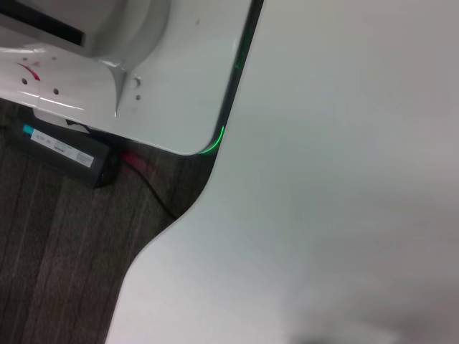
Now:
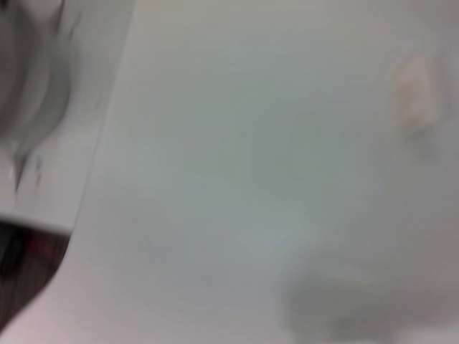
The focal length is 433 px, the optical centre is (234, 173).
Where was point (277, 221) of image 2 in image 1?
[443, 180]
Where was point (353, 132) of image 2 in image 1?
out of view
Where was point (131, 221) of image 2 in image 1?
[271, 167]
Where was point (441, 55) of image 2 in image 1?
out of view
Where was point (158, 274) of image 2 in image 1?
[297, 228]
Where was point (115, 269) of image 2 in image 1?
[251, 217]
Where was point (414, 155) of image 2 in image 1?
out of view
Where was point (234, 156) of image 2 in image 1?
[399, 99]
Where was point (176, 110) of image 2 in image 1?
[332, 41]
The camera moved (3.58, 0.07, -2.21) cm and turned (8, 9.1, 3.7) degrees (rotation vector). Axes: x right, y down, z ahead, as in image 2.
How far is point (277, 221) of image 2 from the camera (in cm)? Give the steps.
Match in image 1: (443, 180)
Lens distortion: small
Without the rotation = (443, 180) rotated by (-8, -9.1, -3.7) degrees = (367, 228)
Parallax in x = 367 - 277 = 90 px
Pixels from centre = 367 - 234 = 133 px
Depth = (focal length × move right - pixels from centre × move ahead) / parallax = (433 × 3.58 - 133 × (-2.21)) / 90 = (1550.14 - (-293.93)) / 90 = 1844.07 / 90 = 20.5 cm
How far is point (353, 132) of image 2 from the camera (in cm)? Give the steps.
Match in image 1: out of view, so can't triangulate
Depth by eye ≈ 20.9 cm
